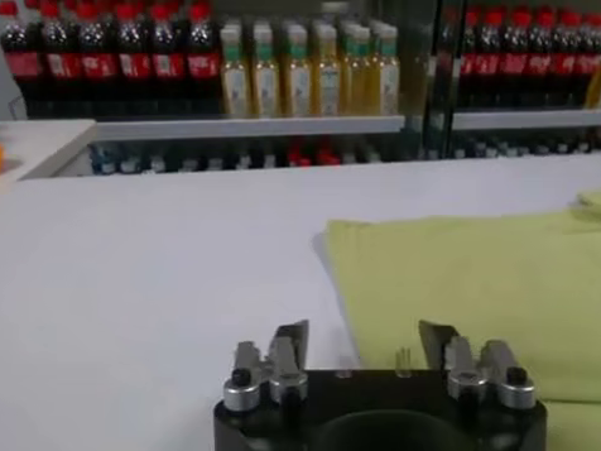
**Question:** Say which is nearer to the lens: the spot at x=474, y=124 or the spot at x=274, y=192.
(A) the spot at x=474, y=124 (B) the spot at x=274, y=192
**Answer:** (B) the spot at x=274, y=192

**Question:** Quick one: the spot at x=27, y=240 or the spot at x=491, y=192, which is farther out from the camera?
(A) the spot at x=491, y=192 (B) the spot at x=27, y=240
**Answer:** (A) the spot at x=491, y=192

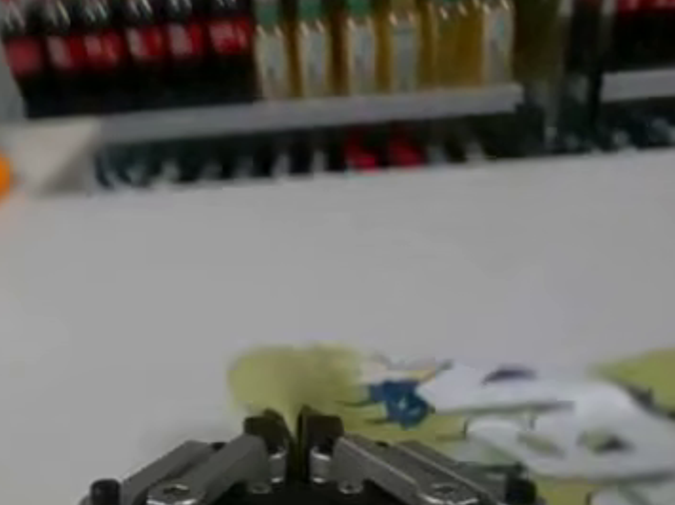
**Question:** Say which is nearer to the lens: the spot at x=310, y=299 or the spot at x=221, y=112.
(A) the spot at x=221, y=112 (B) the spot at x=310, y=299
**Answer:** (B) the spot at x=310, y=299

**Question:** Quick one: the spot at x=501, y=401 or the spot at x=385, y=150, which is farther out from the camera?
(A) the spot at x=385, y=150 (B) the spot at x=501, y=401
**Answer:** (A) the spot at x=385, y=150

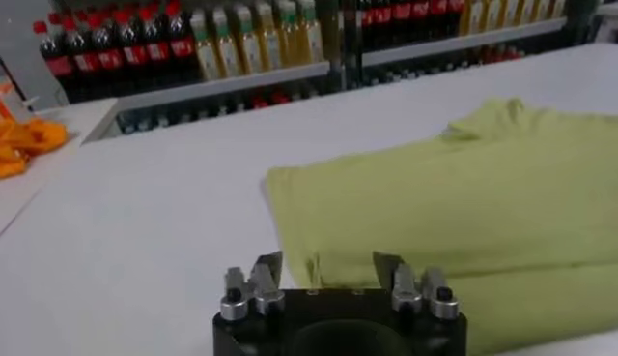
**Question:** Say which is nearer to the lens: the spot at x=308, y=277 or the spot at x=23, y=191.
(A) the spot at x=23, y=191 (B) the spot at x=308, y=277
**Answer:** (B) the spot at x=308, y=277

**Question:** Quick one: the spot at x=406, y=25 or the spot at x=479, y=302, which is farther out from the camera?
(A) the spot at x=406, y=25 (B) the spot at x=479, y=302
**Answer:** (A) the spot at x=406, y=25

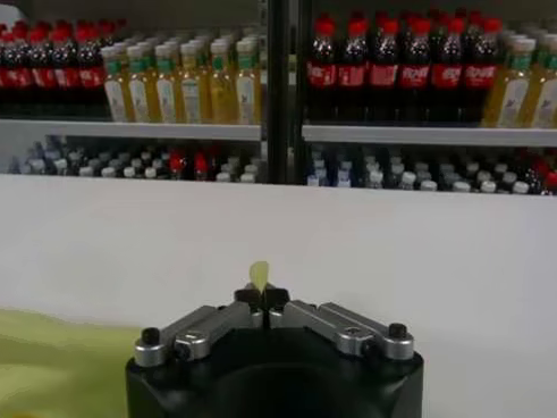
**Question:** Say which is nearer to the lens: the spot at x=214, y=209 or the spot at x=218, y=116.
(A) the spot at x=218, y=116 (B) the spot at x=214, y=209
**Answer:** (B) the spot at x=214, y=209

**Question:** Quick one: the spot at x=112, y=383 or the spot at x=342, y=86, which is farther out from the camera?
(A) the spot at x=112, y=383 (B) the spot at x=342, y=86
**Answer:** (B) the spot at x=342, y=86

